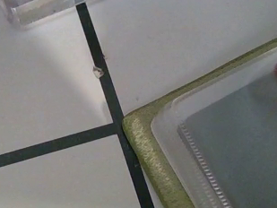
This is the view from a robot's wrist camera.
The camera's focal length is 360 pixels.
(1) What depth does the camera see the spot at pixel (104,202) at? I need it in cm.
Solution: It's roughly 10.6 cm from the lens.
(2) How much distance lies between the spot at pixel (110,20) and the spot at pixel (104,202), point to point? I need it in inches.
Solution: Around 2.5 in, point to point.
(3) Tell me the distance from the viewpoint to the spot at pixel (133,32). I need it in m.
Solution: About 0.129 m.
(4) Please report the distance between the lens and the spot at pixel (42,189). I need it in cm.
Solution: It's about 10.6 cm away.
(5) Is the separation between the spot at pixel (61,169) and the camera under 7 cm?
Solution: nope
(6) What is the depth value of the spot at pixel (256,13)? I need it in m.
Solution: I'd estimate 0.136 m.
